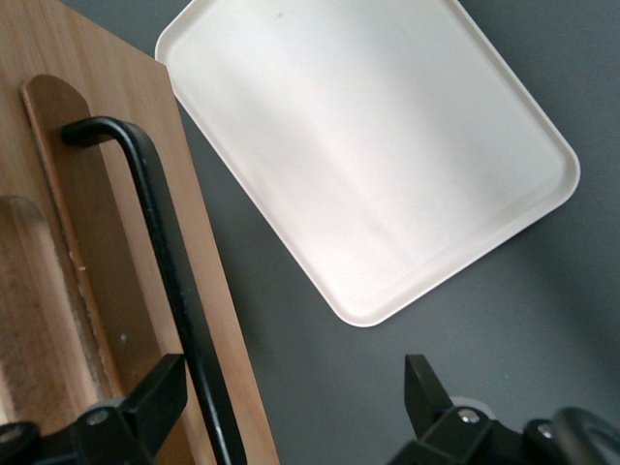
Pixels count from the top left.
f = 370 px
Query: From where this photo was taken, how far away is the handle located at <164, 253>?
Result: Around 5.6 inches
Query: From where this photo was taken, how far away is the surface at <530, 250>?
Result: Around 14.0 inches
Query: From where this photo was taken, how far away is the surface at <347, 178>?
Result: Around 15.0 inches
